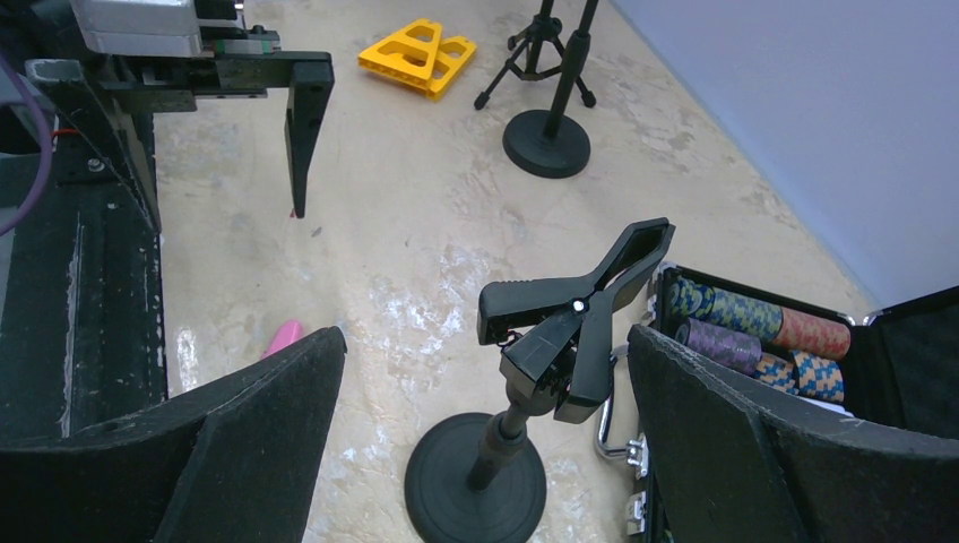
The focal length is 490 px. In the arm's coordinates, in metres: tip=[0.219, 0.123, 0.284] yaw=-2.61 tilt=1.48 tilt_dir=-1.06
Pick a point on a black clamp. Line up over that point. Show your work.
Black clamp: at (554, 362)
Spot straight below the gripper: (430, 537)
Offset right in the picture ≈ 0.023 m
Offset up in the picture ≈ 0.004 m
Picture right, in the arm's axes = (cos(yaw), sin(yaw)) = (cos(-2.61), sin(-2.61)) = (-0.862, -0.507)
Picture up, in the arm's axes = (-sin(yaw), cos(yaw)) = (0.507, -0.862)
Move = offset right × picture right + offset up × picture up = 0.023 × (-0.862, -0.507) + 0.004 × (0.507, -0.862) = (-0.018, -0.015) m
Goal = tip + move = (0.219, 0.123) + (-0.018, -0.015) = (0.201, 0.108) m
Distance to move = √((-0.018)² + (-0.015)²) = 0.023 m
Lined up already (within 0.02 m)? 0.023 ≥ 0.02, so no
